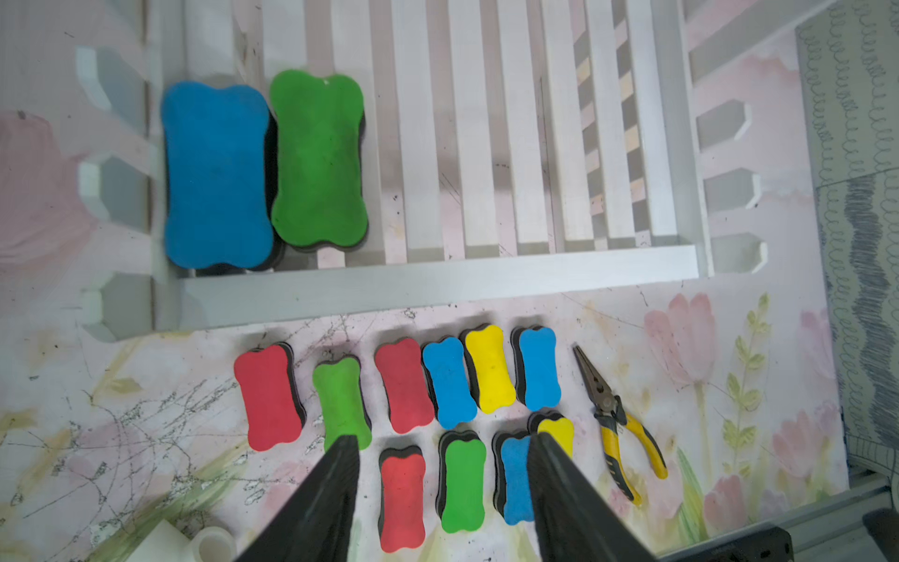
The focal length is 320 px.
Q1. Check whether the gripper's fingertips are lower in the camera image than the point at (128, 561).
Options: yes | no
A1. no

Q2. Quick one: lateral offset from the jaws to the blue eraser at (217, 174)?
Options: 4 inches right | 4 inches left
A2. 4 inches left

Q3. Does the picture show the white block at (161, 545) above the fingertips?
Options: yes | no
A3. no

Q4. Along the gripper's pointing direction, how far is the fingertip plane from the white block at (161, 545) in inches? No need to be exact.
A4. 2 inches

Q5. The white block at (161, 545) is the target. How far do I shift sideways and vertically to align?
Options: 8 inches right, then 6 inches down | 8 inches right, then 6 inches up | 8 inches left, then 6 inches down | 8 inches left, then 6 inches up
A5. 8 inches left, then 6 inches down

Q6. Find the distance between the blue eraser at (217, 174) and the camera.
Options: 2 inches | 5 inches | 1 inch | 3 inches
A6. 5 inches

